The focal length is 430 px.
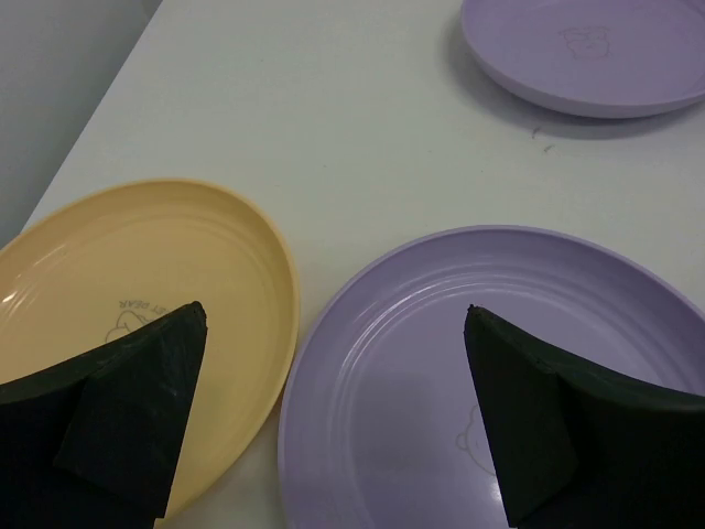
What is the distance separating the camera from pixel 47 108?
15.91 inches

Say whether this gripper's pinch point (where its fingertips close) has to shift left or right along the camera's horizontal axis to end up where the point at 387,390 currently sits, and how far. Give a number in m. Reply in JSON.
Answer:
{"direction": "right", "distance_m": 0.022}

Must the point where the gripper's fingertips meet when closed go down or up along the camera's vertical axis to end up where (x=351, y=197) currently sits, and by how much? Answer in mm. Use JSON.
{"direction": "up", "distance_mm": 62}

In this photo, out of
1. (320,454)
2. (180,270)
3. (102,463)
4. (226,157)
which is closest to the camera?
(102,463)

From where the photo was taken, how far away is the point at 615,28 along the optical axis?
1.110 ft

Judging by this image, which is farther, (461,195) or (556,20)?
(556,20)

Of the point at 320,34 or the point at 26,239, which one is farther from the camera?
the point at 320,34

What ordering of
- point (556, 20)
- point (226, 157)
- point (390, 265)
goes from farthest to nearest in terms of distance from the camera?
point (556, 20) → point (226, 157) → point (390, 265)

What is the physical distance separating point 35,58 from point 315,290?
36.8 cm

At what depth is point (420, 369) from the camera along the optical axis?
213 millimetres

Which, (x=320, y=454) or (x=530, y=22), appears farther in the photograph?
(x=530, y=22)

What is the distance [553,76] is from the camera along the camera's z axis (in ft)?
1.025

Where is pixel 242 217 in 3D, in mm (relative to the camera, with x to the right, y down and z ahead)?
(-68, -28, 257)

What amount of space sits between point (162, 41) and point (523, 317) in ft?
1.350

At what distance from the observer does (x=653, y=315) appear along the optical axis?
198mm

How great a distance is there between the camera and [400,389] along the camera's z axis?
20.9 cm

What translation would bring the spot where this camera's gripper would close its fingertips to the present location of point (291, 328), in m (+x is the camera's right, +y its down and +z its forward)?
(-0.025, 0.012, 0.060)

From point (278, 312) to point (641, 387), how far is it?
0.591 ft

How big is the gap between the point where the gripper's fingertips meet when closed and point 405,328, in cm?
8.3

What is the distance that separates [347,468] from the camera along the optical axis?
0.633ft

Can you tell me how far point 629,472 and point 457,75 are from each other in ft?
1.068

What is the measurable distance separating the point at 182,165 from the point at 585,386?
306mm

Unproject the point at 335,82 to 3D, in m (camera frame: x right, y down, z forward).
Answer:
(-0.017, -0.147, 0.346)

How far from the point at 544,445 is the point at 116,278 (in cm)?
25.8

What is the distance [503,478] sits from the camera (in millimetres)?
111

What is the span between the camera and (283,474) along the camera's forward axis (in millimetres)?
187

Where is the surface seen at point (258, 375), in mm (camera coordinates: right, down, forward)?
(-49, 55, 216)
